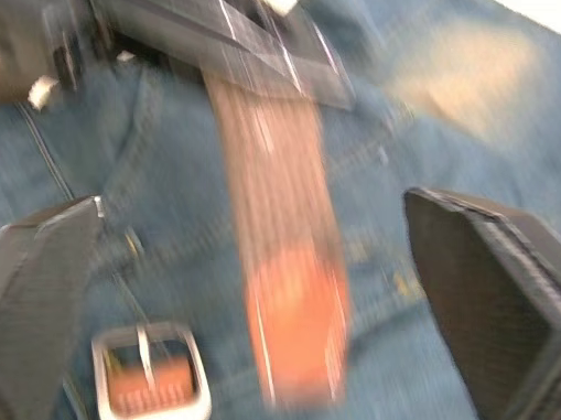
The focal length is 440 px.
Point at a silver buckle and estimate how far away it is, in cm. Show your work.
Location: (186, 419)
Endpoints: (96, 386), (205, 375)
Span in pixels = √((205 - 96)² + (386 - 375)²) = 110 px
Real span ≈ 4.3 cm
Distance = focal length · real span / span in pixels = 440 · 4.3 / 110 = 17.2 cm
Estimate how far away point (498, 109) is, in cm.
33.0
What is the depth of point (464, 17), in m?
0.395
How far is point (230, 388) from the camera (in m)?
0.193
